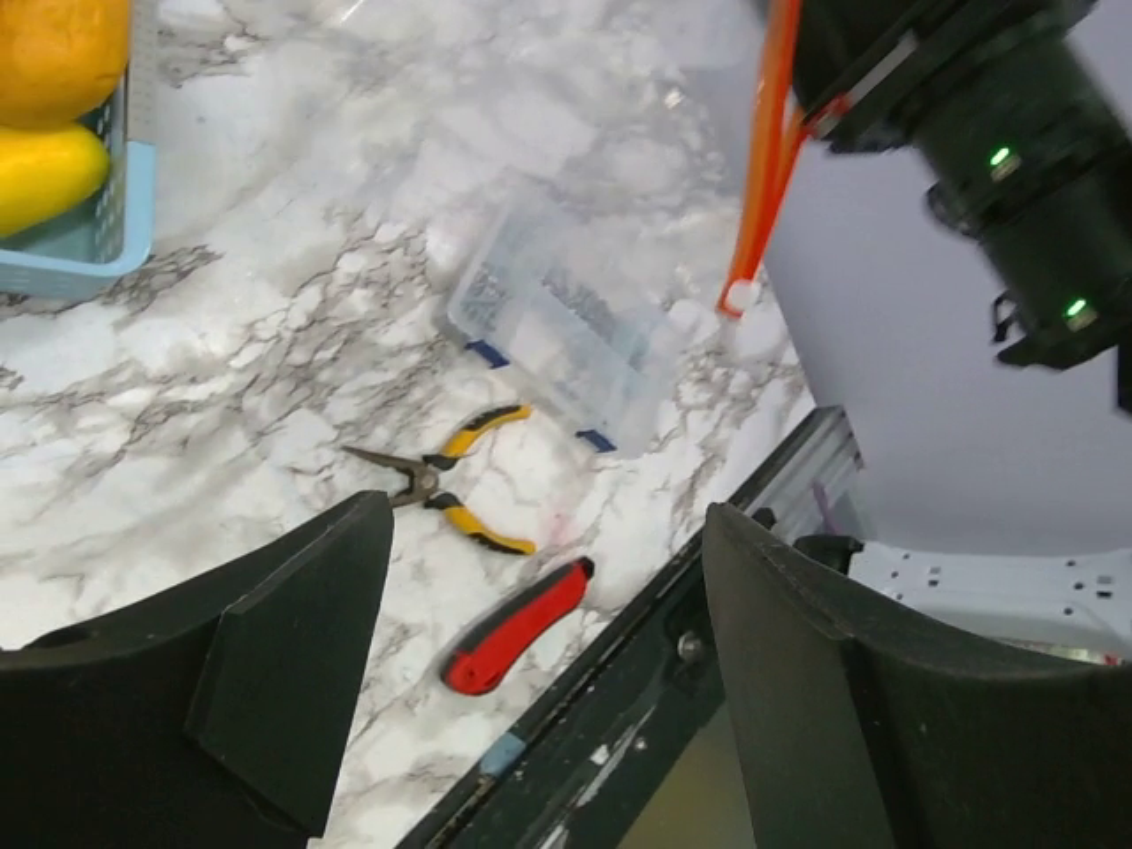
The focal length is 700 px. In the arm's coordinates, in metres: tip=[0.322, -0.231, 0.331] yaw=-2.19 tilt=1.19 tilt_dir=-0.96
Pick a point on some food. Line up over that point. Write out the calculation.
Food: at (50, 71)
Where the gripper would land: (197, 548)
Error right in the picture ≈ -0.095 m
Error up in the picture ≈ 0.187 m
Picture right, in the arm's axes = (cos(yaw), sin(yaw)) = (cos(-2.19), sin(-2.19)) = (-0.580, -0.814)
Picture up, in the arm's axes = (-sin(yaw), cos(yaw)) = (0.814, -0.580)
Move = error right · picture right + error up · picture up = -0.095 · (-0.580, -0.814) + 0.187 · (0.814, -0.580) = (0.207, -0.031) m
Target = tip + move = (0.322, -0.231) + (0.207, -0.031) = (0.529, -0.262) m
Distance to move = √(0.207² + (-0.031)²) = 0.209 m
Lined up before moving (within 0.02 m)? 0.209 ≥ 0.02, so no
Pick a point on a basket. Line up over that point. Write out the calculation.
Basket: at (89, 266)
Where the gripper would land: (197, 548)
Error right in the picture ≈ -0.072 m
Error up in the picture ≈ 0.117 m
Picture right, in the arm's axes = (cos(yaw), sin(yaw)) = (cos(-2.19), sin(-2.19)) = (-0.580, -0.814)
Picture up, in the arm's axes = (-sin(yaw), cos(yaw)) = (0.814, -0.580)
Move = error right · picture right + error up · picture up = -0.072 · (-0.580, -0.814) + 0.117 · (0.814, -0.580) = (0.137, -0.009) m
Target = tip + move = (0.322, -0.231) + (0.137, -0.009) = (0.459, -0.240) m
Distance to move = √(0.137² + (-0.009)²) = 0.137 m
Lined up before moving (within 0.02 m)? 0.137 ≥ 0.02, so no
